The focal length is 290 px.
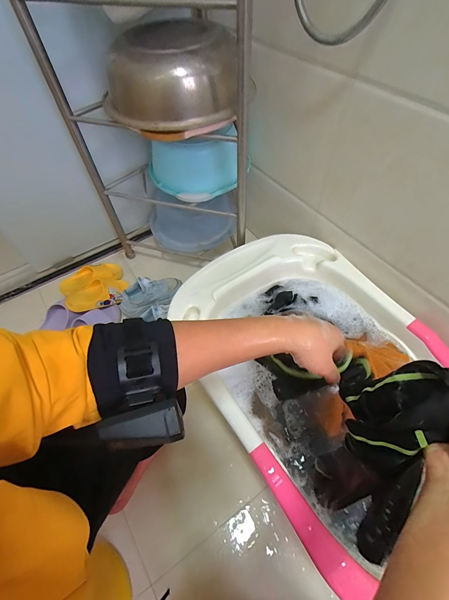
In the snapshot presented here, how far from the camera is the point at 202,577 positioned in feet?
1.900

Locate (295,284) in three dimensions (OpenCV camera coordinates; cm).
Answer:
(19.4, -4.2, 78.8)

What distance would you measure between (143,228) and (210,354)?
3.178ft

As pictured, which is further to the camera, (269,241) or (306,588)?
(269,241)

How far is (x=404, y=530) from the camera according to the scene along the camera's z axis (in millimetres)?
217

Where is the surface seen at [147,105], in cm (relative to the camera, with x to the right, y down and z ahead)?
(-14.6, -36.6, 54.6)

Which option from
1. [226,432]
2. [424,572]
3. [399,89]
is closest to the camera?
[424,572]

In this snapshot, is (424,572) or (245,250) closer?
(424,572)

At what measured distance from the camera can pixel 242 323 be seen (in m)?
0.301

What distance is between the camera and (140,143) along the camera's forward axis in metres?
0.978

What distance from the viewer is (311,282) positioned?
79.5cm

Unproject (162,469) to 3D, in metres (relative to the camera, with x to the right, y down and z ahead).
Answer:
(-0.155, 0.420, 0.717)

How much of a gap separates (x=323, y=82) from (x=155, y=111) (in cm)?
33.4

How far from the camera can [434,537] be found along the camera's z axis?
0.199m

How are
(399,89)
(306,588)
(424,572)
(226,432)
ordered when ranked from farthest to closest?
1. (226,432)
2. (306,588)
3. (399,89)
4. (424,572)

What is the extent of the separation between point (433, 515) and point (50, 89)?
2.923ft

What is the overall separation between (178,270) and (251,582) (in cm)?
87.0

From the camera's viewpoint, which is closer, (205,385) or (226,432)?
(205,385)

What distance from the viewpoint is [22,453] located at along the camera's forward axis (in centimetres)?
21.0

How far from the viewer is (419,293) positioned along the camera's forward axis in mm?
618

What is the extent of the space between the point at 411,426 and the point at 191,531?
586 mm

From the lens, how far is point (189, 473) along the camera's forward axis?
707mm

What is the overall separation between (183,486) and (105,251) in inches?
33.95
